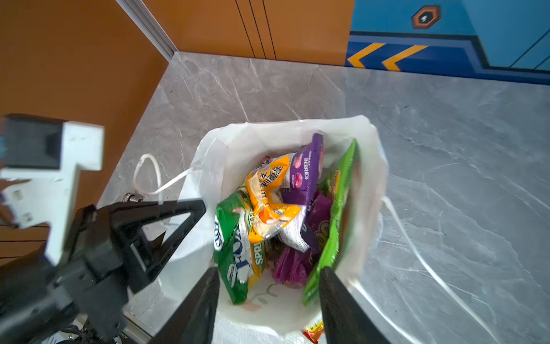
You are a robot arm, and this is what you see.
Question: Estimate how far from the lens the orange-and-white packet near column 267, row 203 is. Reply in plain English.
Answer: I'd say 0.226 metres.

Question: Is the small purple packet near column 293, row 265 nearer to the point the photo was taken from than the tall green packet near column 337, row 214? (yes/no)
Answer: no

Question: Along the viewing direction, how far away is the green-and-white packet near column 235, row 237? Reply in plain English.
Answer: It's roughly 0.231 metres from the lens.

Question: How far away does pixel column 176, row 236 sit from the point where this was shot? Reply in plain English.
Answer: I'd say 0.197 metres.

